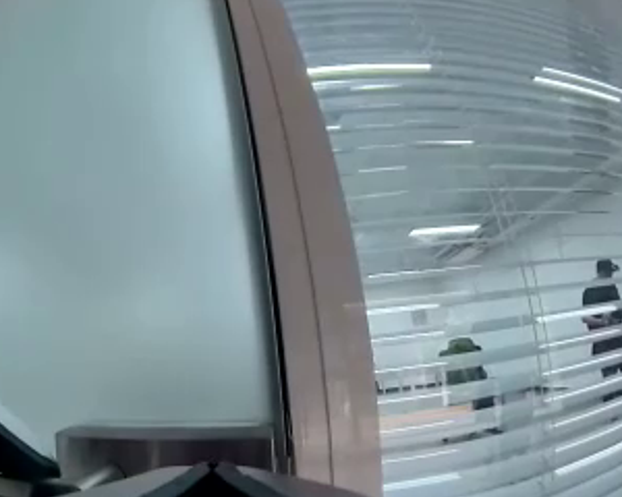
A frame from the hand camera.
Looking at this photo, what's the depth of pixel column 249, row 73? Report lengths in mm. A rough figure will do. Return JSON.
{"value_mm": 286}
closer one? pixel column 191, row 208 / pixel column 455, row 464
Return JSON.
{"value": "pixel column 455, row 464"}
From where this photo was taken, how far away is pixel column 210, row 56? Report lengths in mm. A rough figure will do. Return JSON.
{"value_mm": 325}
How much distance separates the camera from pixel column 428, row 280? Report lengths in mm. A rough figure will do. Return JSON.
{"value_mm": 241}
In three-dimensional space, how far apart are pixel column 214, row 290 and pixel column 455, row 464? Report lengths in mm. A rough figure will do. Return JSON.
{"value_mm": 230}
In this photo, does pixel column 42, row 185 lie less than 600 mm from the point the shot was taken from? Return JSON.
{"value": true}
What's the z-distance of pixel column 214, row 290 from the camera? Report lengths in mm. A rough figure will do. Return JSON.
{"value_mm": 240}
